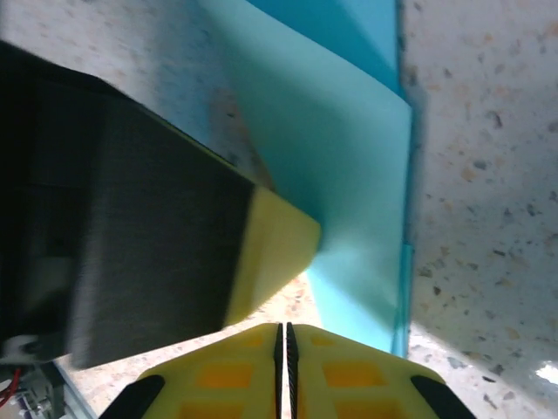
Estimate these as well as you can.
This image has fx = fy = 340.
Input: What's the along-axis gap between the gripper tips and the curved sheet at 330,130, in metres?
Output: 0.035 metres ahead.
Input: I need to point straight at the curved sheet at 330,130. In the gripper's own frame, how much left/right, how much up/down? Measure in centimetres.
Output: Go 1.3 centimetres to the right and 4.9 centimetres up.
